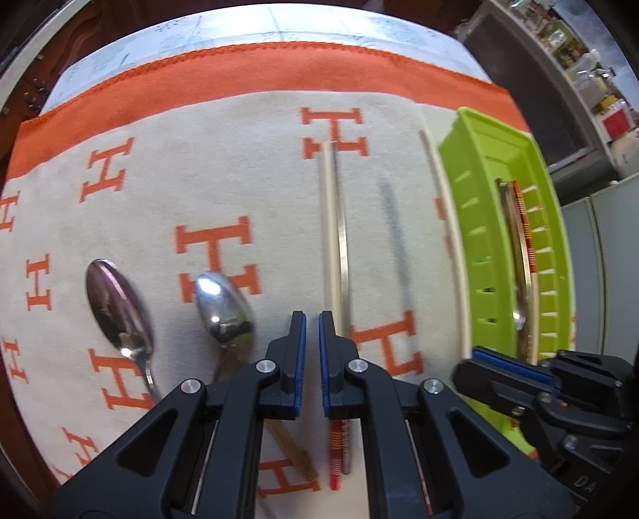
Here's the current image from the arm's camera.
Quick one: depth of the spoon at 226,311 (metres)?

Approximately 0.115 metres.

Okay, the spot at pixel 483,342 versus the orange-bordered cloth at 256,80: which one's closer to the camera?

That's the spot at pixel 483,342.

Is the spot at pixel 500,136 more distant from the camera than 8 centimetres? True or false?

true

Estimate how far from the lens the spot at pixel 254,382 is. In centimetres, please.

About 7.0 centimetres from the camera.

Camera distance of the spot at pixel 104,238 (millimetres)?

116 millimetres from the camera.

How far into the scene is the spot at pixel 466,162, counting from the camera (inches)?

Its depth is about 5.3 inches.

